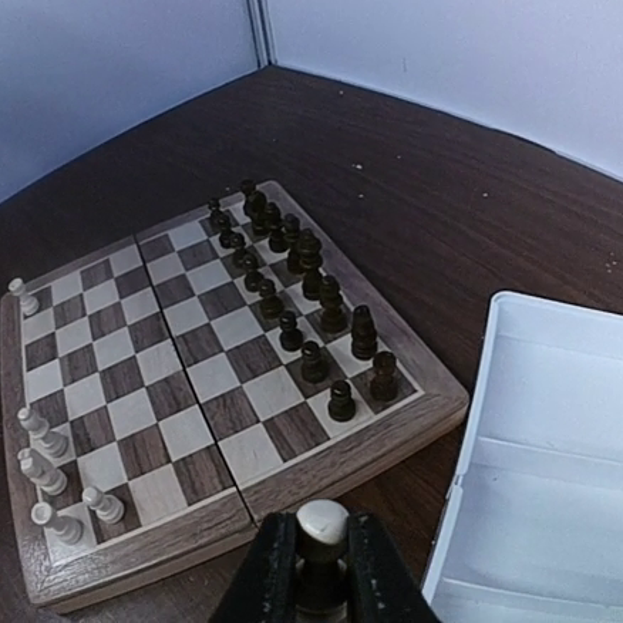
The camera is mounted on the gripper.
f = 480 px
Sideways distance, fingertips to the white tray seen at (606,502)? right 16.9 centimetres
L/R offset to the board seen at (147,356) from the tips? left 11.7 centimetres
If the gripper moves 18 centimetres in the direction it points, is it still short of the white tray seen at (606,502), or not? Write 1 for yes and 0 for no. 0
